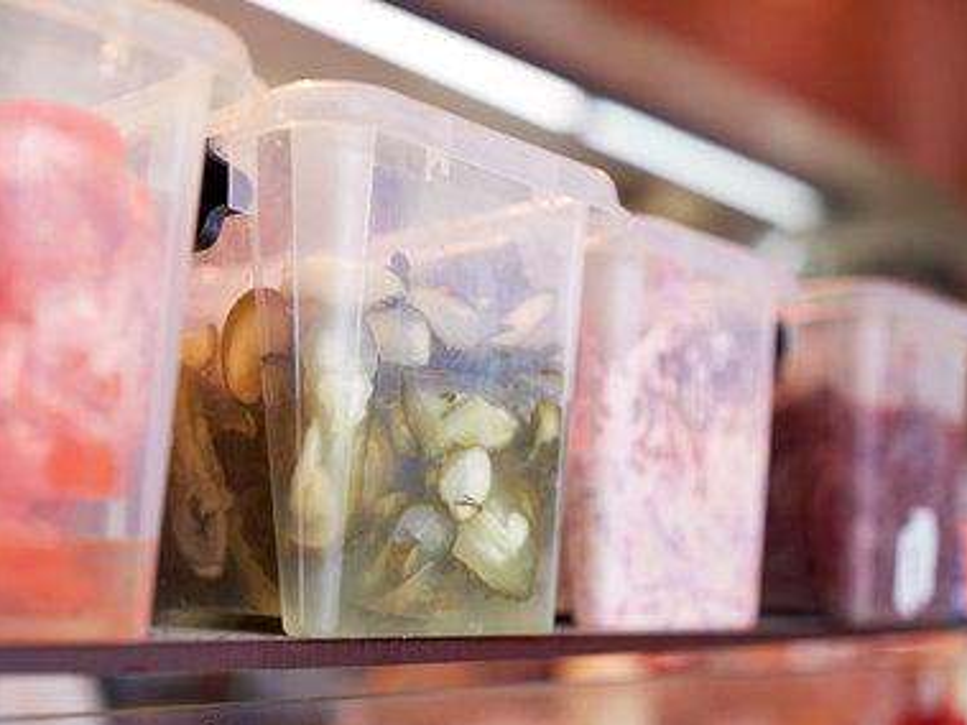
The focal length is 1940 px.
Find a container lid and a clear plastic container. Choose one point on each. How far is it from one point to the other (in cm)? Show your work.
Container lid: at (424, 131), depth ≈ 64.4 cm
Clear plastic container: at (412, 358), depth ≈ 64.9 cm
Gap in the image plane ≈ 7.5 cm
Depth gap = 64.9 − 64.4 = 0.5 cm
Total distance = √(gap in the image plane² + depth gap²) = √(7.5² + 0.5²) = 7.5 cm
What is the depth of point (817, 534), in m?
0.888
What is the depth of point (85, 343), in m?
0.564
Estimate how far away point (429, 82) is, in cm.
77.0
